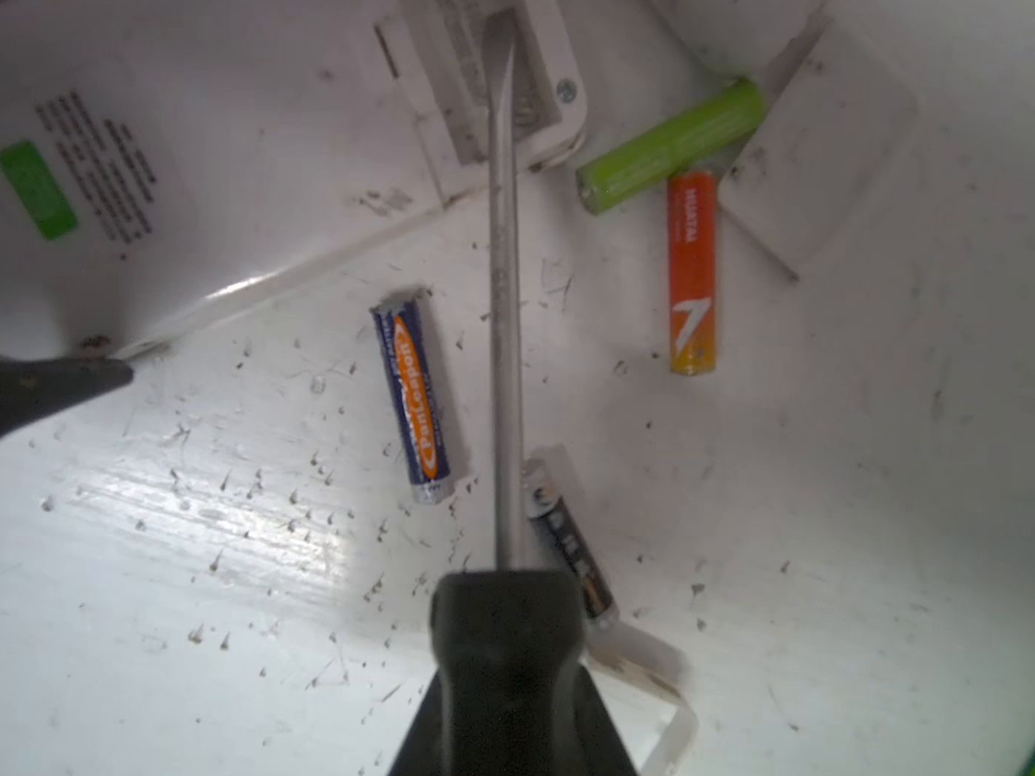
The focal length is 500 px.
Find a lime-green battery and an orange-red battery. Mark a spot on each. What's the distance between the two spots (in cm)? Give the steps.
Lime-green battery: pixel (640, 164), depth ≈ 10.8 cm
Orange-red battery: pixel (689, 185), depth ≈ 10.9 cm
Gap in the image plane ≈ 1.2 cm
Depth gap = 10.9 - 10.8 = 0.1 cm
Straight-line distance = √(gap in the image plane² + depth gap²) = √(1.2² + 0.1²) = 1.2 cm
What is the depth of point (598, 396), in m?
0.122
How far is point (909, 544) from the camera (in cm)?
14.0
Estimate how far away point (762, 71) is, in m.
0.115
